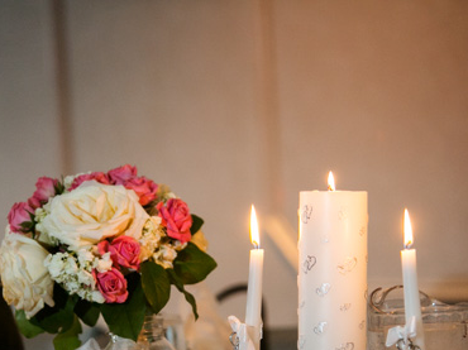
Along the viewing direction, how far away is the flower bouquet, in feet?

The camera is 4.7 ft from the flower bouquet.

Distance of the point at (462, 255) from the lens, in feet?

That's 6.6 ft.

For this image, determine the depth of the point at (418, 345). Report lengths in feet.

Looks like 4.3 ft.

